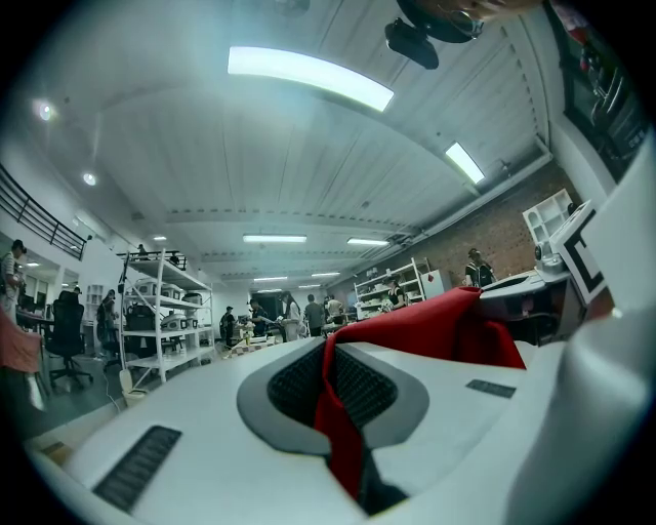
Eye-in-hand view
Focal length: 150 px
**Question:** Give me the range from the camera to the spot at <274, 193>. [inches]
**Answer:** 87.9 in.

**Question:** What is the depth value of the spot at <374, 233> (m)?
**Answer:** 4.126 m.

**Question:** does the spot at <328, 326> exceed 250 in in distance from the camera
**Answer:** Nope.

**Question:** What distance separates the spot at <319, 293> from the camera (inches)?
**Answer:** 239.7 in.

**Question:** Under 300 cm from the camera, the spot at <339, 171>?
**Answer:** Yep.

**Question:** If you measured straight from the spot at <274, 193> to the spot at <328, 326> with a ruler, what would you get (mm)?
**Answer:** 3374 mm.

